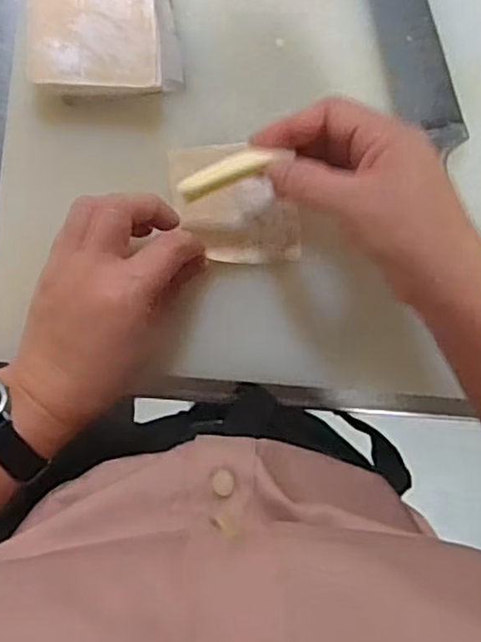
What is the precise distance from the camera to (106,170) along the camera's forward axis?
403 millimetres

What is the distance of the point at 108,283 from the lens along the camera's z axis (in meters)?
0.340

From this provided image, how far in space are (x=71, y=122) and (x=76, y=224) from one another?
0.279 ft

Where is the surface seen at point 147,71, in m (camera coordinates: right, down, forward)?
(-0.054, -0.146, 0.374)

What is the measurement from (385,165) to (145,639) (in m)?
0.226

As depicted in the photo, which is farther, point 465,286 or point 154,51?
point 154,51

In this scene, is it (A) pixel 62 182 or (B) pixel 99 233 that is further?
(A) pixel 62 182

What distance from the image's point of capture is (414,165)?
12.52 inches

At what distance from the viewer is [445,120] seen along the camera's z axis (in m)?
0.416

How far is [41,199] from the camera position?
397mm

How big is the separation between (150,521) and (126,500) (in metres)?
0.014

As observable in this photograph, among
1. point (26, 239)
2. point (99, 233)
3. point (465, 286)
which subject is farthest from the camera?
point (26, 239)

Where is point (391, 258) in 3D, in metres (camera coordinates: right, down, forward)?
(0.070, -0.031, 0.321)

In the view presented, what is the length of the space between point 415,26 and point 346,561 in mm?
331

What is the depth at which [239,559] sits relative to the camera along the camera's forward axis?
0.229 metres

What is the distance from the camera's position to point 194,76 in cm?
40.0

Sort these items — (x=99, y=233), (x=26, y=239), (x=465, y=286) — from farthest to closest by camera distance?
1. (x=26, y=239)
2. (x=99, y=233)
3. (x=465, y=286)

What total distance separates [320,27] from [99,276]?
0.700 feet

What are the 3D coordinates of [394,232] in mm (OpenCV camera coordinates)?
(71, -43, 316)

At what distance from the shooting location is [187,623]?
0.212 m

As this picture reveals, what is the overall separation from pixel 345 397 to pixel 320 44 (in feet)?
0.723

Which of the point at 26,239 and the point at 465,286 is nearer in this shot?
the point at 465,286

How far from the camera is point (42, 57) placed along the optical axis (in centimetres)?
36.5
